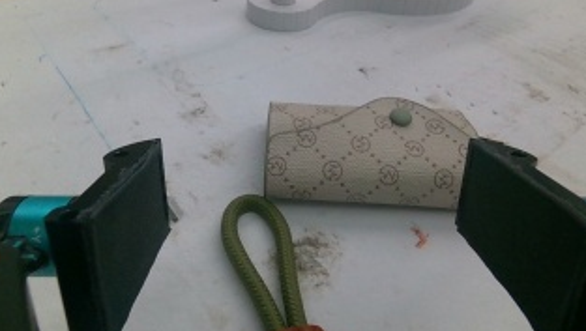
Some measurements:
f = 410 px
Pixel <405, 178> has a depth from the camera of 179mm.
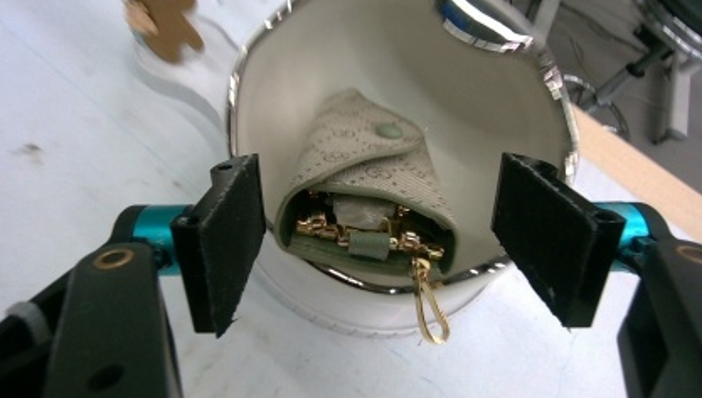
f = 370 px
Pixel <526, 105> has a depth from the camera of 135mm.
